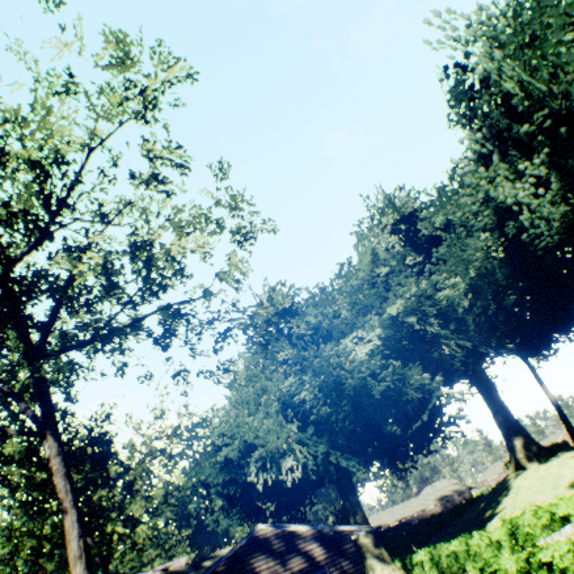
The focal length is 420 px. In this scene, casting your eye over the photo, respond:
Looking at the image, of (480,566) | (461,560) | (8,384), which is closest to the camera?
(480,566)

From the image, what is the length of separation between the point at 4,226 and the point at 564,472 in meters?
37.5

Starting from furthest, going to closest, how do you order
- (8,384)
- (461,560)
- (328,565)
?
(461,560)
(328,565)
(8,384)

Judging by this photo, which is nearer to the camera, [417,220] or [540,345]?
[540,345]

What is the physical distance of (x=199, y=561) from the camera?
23.4m

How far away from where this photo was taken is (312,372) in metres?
29.0

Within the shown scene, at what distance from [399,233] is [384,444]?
2285cm

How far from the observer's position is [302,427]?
3235 centimetres

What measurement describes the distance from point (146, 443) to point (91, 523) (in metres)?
8.35

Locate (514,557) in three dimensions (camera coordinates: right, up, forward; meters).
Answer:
(7.53, -8.94, 12.64)

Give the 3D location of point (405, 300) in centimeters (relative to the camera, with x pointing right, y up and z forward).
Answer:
(892, -113, 3098)

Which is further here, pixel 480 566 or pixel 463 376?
pixel 463 376

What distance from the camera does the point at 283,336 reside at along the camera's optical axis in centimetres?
3665

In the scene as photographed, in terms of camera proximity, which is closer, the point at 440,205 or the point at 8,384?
the point at 8,384

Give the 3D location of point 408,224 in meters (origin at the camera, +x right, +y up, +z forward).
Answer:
(11.83, 5.84, 40.98)

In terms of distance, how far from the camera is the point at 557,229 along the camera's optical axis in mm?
17664

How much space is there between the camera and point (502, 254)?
3160cm

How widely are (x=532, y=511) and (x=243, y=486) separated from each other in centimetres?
2158

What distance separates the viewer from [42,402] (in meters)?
13.8

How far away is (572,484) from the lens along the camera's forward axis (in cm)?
2679

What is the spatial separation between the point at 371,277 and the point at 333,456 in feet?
46.4

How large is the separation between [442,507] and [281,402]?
45.4m

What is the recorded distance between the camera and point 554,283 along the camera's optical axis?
92.6 ft
